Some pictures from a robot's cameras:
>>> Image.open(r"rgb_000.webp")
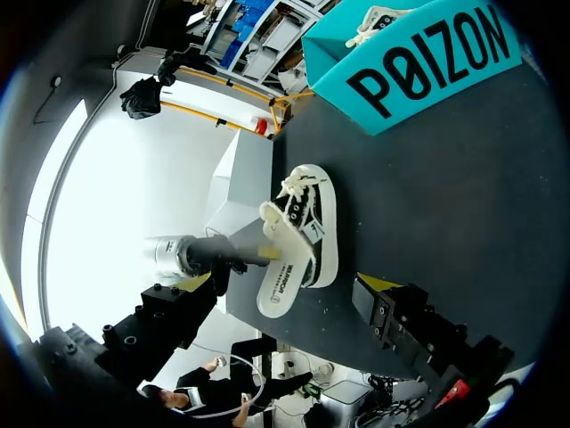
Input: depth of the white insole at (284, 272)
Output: ~11.8 inches
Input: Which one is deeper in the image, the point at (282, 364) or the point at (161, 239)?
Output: the point at (282, 364)
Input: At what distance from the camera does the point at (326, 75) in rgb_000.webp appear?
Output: ~7.8 inches
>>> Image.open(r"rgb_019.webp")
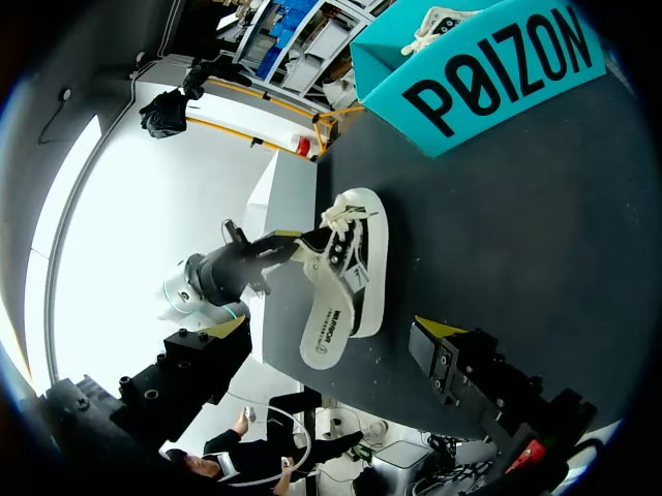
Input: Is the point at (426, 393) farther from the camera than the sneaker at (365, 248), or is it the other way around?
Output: the sneaker at (365, 248)
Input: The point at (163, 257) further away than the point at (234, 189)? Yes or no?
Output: no
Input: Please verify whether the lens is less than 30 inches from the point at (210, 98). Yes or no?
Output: no
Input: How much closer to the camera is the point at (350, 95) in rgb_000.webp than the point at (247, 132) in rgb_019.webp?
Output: 74.1 inches
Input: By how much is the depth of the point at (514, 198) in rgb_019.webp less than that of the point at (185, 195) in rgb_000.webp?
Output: 58.7 inches
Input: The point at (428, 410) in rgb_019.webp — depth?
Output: ~8.2 inches
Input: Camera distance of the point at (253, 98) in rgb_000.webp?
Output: ~83.1 inches
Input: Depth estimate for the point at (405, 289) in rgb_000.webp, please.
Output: ~2.7 inches
